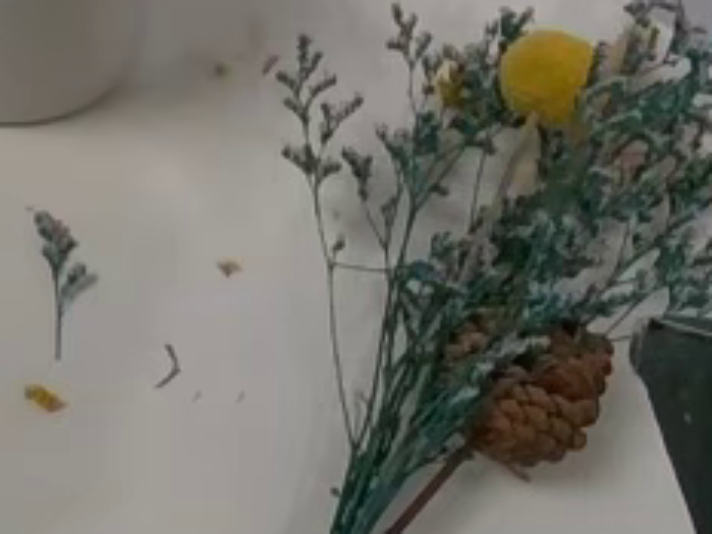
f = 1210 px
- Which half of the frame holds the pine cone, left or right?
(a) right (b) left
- a
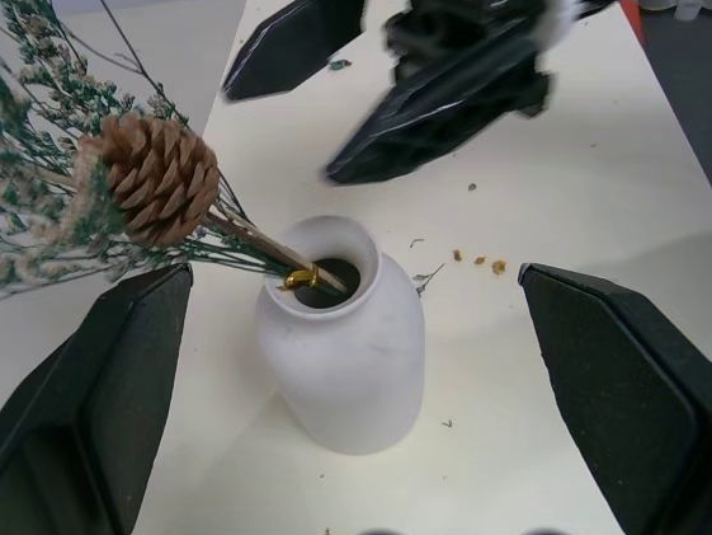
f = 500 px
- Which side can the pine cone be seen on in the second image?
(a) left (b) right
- a
